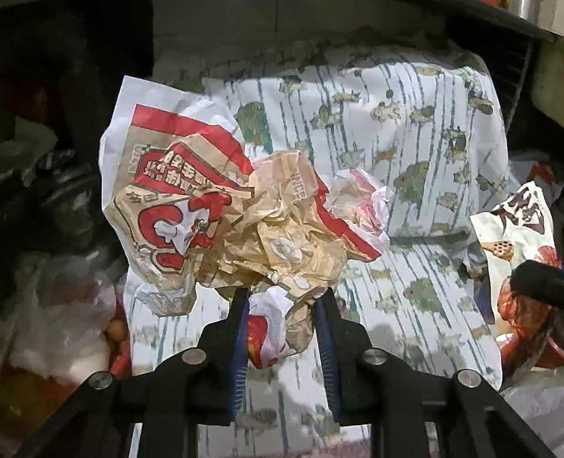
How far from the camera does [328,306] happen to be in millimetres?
110

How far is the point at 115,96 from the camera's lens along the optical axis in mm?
465

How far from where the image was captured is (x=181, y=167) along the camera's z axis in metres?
0.10

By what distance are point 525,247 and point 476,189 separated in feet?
1.51

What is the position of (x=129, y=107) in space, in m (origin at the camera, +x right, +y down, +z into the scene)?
(-0.051, -0.040, 0.090)

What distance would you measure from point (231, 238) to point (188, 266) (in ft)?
0.06

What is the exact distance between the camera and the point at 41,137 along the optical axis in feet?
1.66

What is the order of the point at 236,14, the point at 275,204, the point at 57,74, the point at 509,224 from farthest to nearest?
the point at 236,14, the point at 57,74, the point at 509,224, the point at 275,204

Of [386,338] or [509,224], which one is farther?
[386,338]

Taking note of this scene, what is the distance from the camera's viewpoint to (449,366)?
38.5 centimetres

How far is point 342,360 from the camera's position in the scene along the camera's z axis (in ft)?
0.26

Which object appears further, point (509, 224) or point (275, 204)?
point (509, 224)

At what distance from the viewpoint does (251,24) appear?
0.60 metres

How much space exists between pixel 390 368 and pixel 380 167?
41.2 cm

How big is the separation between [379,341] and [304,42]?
0.59m

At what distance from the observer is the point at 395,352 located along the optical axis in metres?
0.41

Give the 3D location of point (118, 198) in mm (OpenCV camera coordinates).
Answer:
(-56, -10, 98)

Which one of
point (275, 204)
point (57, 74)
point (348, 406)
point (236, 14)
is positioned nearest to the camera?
point (348, 406)

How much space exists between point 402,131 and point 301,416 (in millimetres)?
406

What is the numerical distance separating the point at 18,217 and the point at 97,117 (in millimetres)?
225

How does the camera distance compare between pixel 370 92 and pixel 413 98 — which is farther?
pixel 370 92

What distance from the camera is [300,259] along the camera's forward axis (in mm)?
117

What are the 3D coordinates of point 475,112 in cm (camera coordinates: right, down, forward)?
(31.4, -18.5, 41.5)
